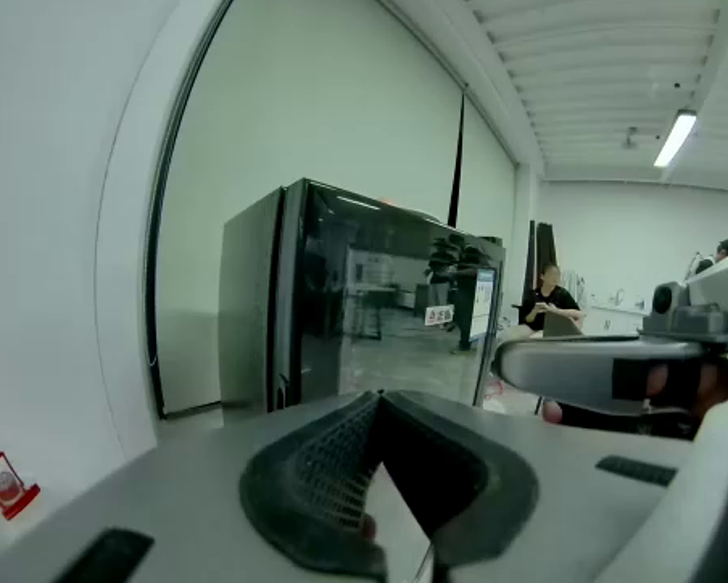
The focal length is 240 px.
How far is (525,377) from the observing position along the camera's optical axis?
11.2 cm

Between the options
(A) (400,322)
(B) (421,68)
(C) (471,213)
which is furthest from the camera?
(C) (471,213)

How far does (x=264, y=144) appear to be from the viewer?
76.2 cm

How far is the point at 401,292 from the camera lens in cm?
23.0

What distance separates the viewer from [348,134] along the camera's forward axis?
39.52 inches

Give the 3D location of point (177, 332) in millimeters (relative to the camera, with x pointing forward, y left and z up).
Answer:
(682, 594, -139)

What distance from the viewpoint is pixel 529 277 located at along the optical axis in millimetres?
3119

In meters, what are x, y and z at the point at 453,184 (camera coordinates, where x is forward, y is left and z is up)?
(1.775, -0.720, 0.867)

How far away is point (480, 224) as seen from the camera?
7.365 ft

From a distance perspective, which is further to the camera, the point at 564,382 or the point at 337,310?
the point at 337,310

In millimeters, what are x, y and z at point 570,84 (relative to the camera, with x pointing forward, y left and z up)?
(1463, -2105, 2103)

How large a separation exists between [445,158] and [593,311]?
3596mm

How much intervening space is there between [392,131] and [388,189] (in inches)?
13.52

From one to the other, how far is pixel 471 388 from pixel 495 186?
9.229ft

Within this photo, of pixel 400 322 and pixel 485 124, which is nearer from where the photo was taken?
pixel 400 322

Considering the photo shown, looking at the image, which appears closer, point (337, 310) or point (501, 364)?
point (501, 364)

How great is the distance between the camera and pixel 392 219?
0.669 ft

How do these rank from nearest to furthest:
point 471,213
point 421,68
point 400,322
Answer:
point 400,322 → point 421,68 → point 471,213

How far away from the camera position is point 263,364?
0.675ft

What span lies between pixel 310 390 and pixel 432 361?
162mm

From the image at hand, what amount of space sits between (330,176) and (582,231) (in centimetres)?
453.0

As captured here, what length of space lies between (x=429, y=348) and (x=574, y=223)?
485.1 centimetres

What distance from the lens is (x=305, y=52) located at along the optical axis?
0.745 metres
